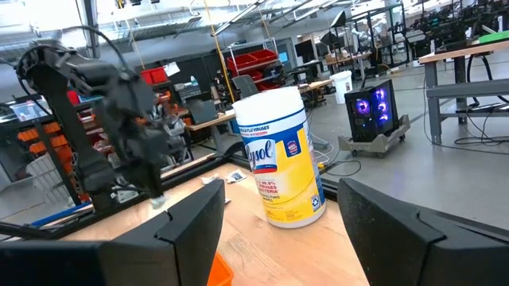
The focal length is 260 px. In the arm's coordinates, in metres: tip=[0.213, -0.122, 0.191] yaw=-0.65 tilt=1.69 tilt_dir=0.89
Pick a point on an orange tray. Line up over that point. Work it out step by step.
Orange tray: at (221, 273)
Going straight down, the gripper lands: below the image
Offset right in the image ≈ -0.092 m
Offset up in the image ≈ 0.140 m
Image right, in the arm's axes = (cos(yaw), sin(yaw)) = (cos(-0.65), sin(-0.65)) = (0.796, -0.605)
Image up, in the arm's axes = (-sin(yaw), cos(yaw)) = (0.605, 0.796)
Move = offset right × image right + offset up × image up = -0.092 × (0.796, -0.605) + 0.140 × (0.605, 0.796) = (0.011, 0.167) m
New position = tip + move = (0.213, -0.122) + (0.011, 0.167) = (0.224, 0.045) m
Length of the move = √(0.011² + 0.167²) = 0.167 m
Already lined up (within 0.02 m)? 0.167 ≥ 0.02, so no
